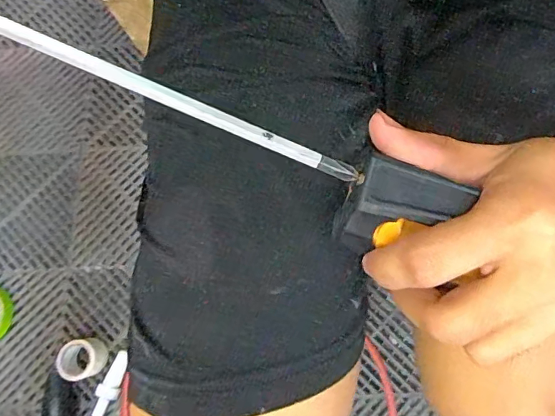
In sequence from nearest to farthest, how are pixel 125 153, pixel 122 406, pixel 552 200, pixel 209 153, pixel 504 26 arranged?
pixel 552 200
pixel 209 153
pixel 504 26
pixel 122 406
pixel 125 153

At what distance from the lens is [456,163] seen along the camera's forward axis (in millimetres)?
186

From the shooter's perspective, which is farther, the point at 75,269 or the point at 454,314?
the point at 75,269

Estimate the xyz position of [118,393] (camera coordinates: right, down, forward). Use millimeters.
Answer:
(-217, 264, 761)

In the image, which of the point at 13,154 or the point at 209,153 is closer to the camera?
the point at 209,153

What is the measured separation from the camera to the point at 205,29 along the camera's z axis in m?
0.344

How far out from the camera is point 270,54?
0.334 metres

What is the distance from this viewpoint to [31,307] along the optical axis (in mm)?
838

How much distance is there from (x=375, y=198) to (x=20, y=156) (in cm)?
83.9

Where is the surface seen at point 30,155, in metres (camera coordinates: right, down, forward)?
(-0.402, -0.093, 0.880)

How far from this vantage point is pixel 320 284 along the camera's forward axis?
0.234m

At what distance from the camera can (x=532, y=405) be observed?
0.861 ft

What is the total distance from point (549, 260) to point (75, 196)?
81.4 cm

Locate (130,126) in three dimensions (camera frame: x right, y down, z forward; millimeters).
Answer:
(-241, -143, 857)

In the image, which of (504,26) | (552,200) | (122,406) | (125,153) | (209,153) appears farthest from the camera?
(125,153)

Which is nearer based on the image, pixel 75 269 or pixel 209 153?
pixel 209 153

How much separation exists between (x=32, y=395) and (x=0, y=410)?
4.7 centimetres

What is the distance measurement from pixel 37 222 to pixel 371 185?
2.589ft

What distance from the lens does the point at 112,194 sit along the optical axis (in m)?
0.843

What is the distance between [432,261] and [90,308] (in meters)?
0.742

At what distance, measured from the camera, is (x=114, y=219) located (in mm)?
835

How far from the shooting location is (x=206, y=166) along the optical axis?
26.1 centimetres

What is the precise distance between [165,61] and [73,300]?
0.579m
